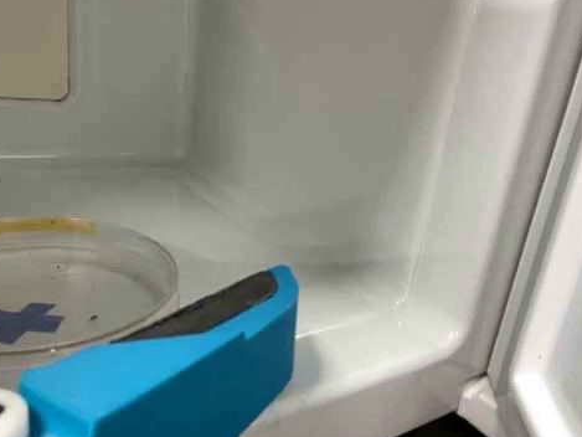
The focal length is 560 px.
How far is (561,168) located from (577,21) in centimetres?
4.1

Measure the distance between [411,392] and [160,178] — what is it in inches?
7.32

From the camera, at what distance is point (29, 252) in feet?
0.66

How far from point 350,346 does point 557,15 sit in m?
0.12

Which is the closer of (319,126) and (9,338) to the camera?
(9,338)

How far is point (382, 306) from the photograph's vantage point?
21.0cm

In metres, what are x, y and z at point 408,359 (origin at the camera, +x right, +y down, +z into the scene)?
(0.039, 0.046, 0.185)

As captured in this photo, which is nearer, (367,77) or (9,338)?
(9,338)

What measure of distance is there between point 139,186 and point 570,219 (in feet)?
0.69

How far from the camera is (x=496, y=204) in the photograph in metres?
0.18

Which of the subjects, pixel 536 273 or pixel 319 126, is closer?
pixel 536 273

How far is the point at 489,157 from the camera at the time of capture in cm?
17.8

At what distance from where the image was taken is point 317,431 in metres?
0.17

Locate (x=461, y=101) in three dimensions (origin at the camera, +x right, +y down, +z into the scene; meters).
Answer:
(0.056, -0.039, 0.185)

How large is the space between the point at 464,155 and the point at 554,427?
0.283 ft

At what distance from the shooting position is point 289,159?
26.4 cm

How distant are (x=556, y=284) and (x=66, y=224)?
0.17 meters

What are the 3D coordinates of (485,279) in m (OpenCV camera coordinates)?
(0.065, 0.020, 0.186)

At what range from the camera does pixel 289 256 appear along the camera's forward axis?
0.798ft

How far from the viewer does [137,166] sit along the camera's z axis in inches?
12.78

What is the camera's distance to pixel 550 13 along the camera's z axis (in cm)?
15.7
